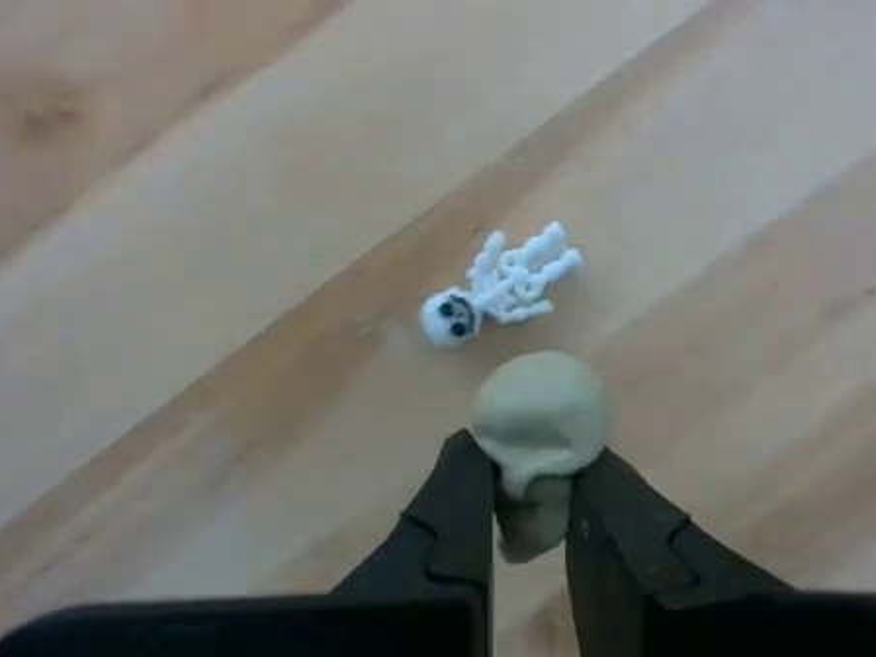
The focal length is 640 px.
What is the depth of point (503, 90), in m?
0.133
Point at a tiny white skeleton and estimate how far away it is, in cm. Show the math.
Position in the image: (501, 286)
Endpoints: (422, 307), (578, 251)
Size in pixels = √((578 − 422)² + (307 − 251)²) = 166 px
Real size ≈ 3.4 cm
Depth = focal length × real size / size in pixels = 640 × 3.4 / 166 = 13.1 cm
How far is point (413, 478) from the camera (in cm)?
14.5
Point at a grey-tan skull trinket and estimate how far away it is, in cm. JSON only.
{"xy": [536, 415], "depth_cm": 9.9}
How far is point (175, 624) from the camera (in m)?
0.035
